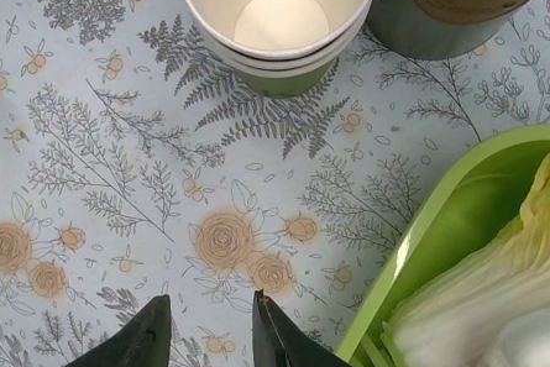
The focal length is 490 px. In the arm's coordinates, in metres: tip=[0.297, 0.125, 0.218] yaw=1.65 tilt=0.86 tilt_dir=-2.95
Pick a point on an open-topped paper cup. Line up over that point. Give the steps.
Open-topped paper cup: at (273, 0)
Where the gripper would land: (253, 265)
Gap right in the image ≈ 0.015 m
Gap up in the image ≈ 0.169 m
Image right, in the arm's axes = (cos(yaw), sin(yaw)) = (cos(1.65), sin(1.65)) = (-0.079, 0.997)
Image up, in the arm's axes = (-sin(yaw), cos(yaw)) = (-0.997, -0.079)
Move = gap right * image right + gap up * image up = 0.015 * (-0.079, 0.997) + 0.169 * (-0.997, -0.079) = (-0.170, 0.002) m
Goal = tip + move = (0.297, 0.125) + (-0.170, 0.002) = (0.127, 0.127) m
Length of the move = sqrt((-0.170)^2 + 0.002^2) = 0.170 m
Already lined up (within 0.02 m)? 0.170 >= 0.02, so no
